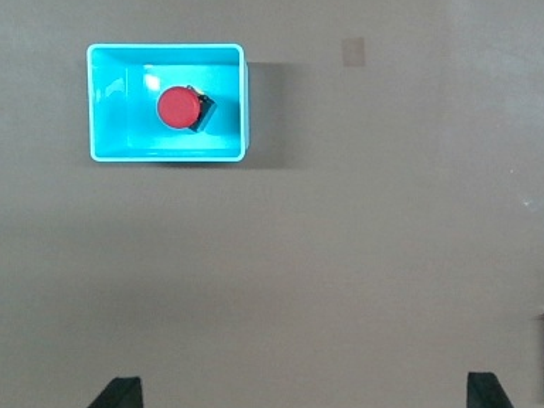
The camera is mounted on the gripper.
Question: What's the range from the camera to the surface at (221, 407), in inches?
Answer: 24.8 inches

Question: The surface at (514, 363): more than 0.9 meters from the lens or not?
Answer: nope

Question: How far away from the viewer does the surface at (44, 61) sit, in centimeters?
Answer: 60.2 centimeters

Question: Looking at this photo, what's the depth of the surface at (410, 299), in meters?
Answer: 0.592 meters

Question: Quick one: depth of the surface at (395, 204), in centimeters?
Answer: 58.1 centimeters

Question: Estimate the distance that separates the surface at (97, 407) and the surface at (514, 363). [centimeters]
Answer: 56.1 centimeters

